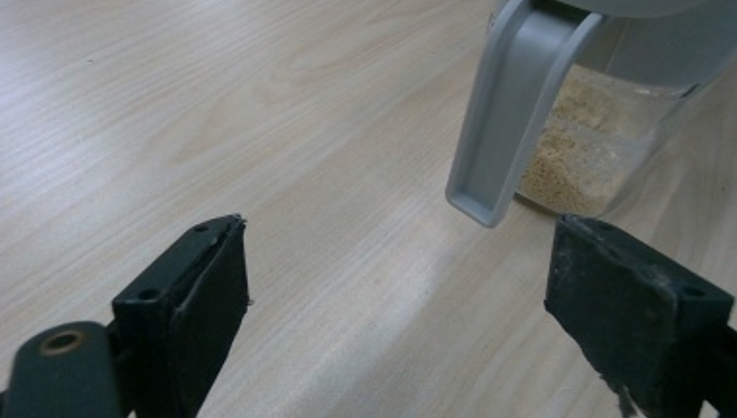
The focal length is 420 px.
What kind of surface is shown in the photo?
A light wood-grain surface
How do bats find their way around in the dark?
Most bats make high-pitched sounds and listen for the echoes.
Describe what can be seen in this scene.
Two dark gripper fingers reach in from the lower left and lower right over a pale surface. At the upper right is a clear container with a grey handle and grey upper part, holding some tan, grainy material.
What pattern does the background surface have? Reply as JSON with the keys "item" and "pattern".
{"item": "background surface", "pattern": "wood grain"}
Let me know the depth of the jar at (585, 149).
Approximately 14.8 cm.
